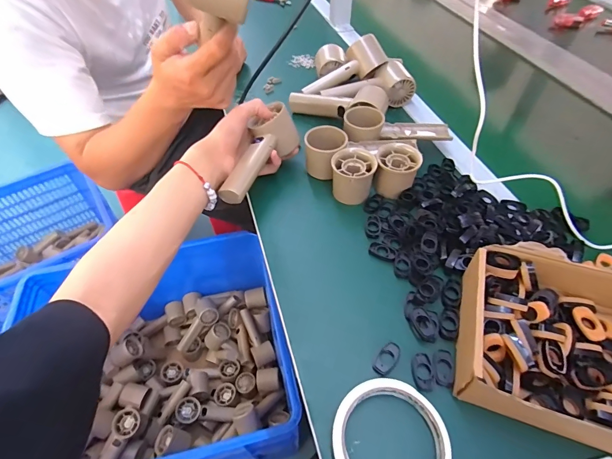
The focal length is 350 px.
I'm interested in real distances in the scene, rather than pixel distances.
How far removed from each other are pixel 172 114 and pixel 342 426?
0.401 m

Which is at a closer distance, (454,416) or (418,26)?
(454,416)

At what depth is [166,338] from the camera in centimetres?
100.3

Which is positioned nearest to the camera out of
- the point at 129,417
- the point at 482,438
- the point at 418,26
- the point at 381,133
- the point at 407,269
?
the point at 482,438

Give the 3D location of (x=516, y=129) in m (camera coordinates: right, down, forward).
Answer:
(0.752, -0.356, 1.250)

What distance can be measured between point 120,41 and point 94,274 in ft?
1.594

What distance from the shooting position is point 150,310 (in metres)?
1.019

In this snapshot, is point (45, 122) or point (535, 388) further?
point (45, 122)

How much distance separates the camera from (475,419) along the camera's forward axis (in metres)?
0.304

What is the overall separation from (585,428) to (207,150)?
0.429 m

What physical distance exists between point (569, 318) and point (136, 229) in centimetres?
42.6

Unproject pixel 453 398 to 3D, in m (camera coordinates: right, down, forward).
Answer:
(0.131, 0.151, 0.312)

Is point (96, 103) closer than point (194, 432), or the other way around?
point (96, 103)

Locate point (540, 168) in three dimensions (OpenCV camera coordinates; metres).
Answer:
(0.823, -0.213, 1.230)

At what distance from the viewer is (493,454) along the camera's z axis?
29.6 centimetres

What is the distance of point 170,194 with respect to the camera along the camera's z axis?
0.365 m

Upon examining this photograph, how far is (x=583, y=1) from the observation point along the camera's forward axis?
90.6 centimetres

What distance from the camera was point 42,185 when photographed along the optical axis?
1.105 meters

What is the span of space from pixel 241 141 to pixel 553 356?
40.9cm

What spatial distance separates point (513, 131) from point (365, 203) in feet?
3.599

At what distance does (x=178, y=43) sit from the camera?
36.8 centimetres

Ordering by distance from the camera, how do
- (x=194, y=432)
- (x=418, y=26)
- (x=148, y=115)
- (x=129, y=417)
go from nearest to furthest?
(x=148, y=115)
(x=129, y=417)
(x=194, y=432)
(x=418, y=26)

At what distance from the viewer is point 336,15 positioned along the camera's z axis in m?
0.801
